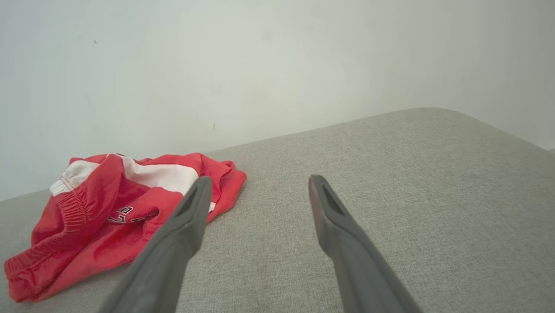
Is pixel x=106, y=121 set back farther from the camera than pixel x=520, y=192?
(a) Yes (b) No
a
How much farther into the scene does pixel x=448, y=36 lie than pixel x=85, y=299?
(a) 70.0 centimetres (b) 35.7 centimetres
b
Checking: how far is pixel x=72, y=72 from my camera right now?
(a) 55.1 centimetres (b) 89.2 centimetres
a
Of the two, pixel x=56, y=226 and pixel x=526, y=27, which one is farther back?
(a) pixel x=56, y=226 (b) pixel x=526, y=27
b
